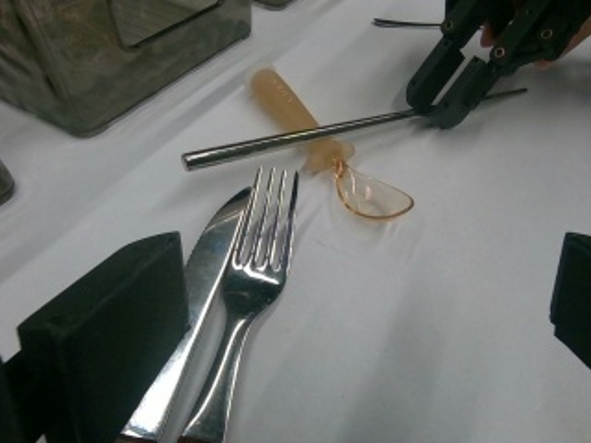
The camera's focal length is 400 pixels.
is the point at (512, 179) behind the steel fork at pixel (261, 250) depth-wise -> yes
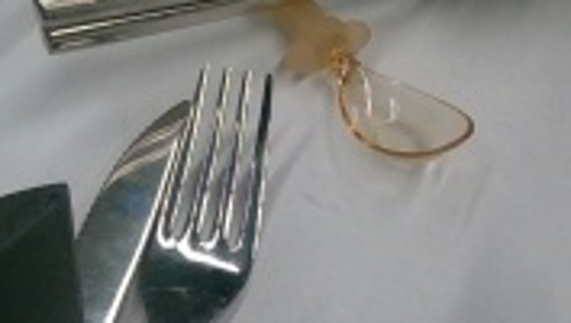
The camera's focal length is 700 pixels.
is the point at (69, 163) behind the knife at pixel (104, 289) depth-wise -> yes
